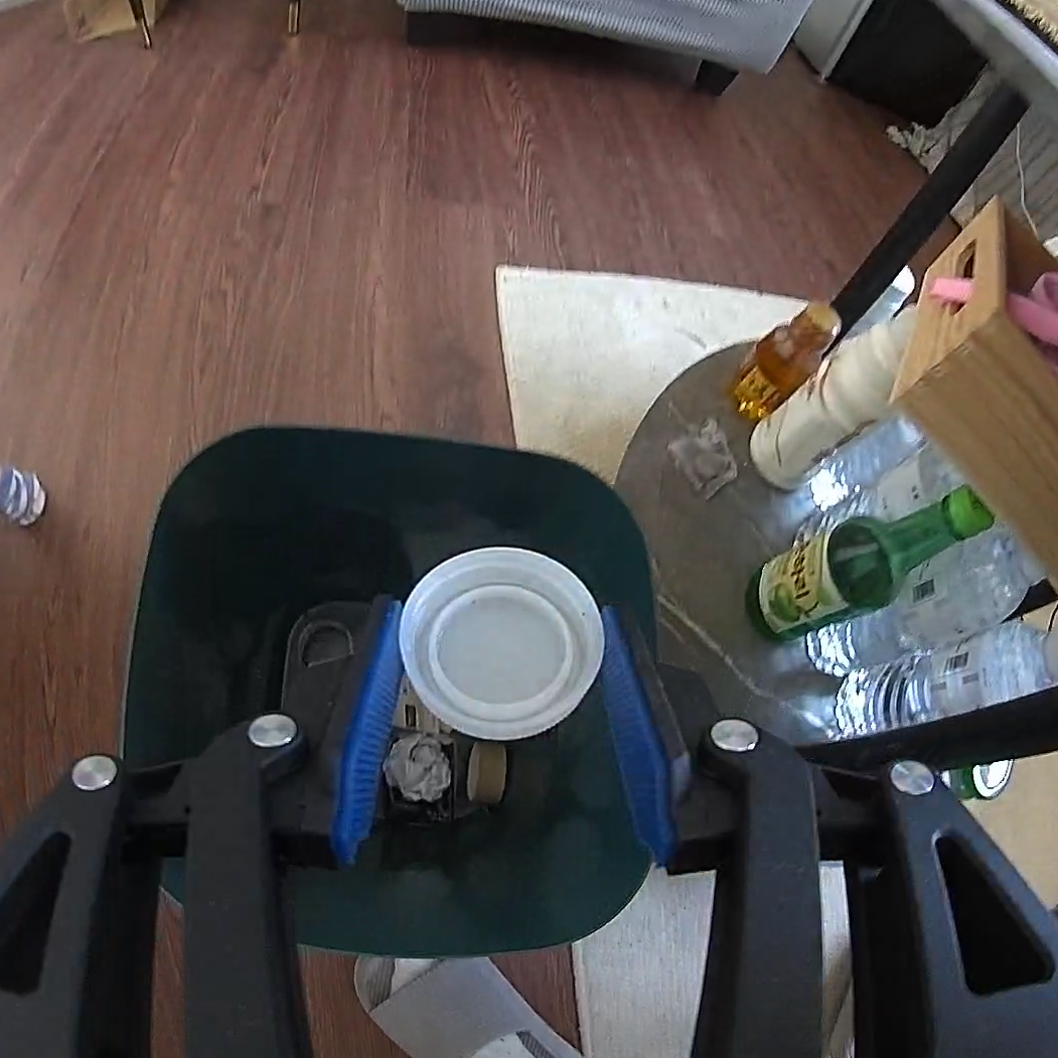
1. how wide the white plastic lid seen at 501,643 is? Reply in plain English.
Side to side, the width of the white plastic lid seen at 501,643 is about 4.1 centimetres.
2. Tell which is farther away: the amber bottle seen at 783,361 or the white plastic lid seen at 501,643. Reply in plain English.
Between the amber bottle seen at 783,361 and the white plastic lid seen at 501,643, the greater distance from the camera belongs to the amber bottle.
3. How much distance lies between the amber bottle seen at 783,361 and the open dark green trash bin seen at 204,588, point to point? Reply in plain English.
From the amber bottle seen at 783,361 to the open dark green trash bin seen at 204,588 it is 42.3 centimetres.
